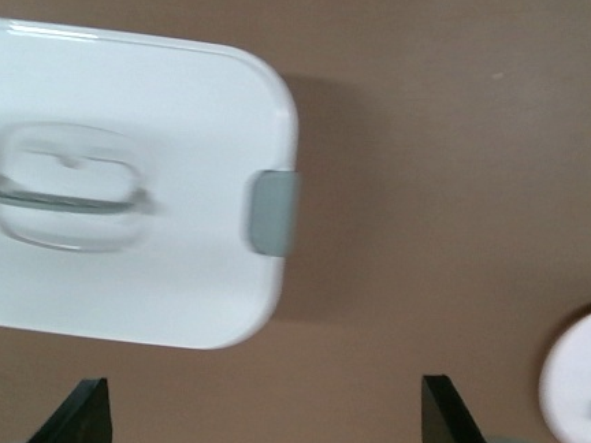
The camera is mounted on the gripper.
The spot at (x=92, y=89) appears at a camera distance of 0.389 meters.
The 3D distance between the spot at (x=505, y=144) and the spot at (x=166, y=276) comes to 0.361 meters.
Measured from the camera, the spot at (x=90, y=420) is 0.138 meters away.
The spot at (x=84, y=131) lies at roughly 0.396 meters from the camera.
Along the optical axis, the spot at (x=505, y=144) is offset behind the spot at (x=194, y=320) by 0.115 meters.
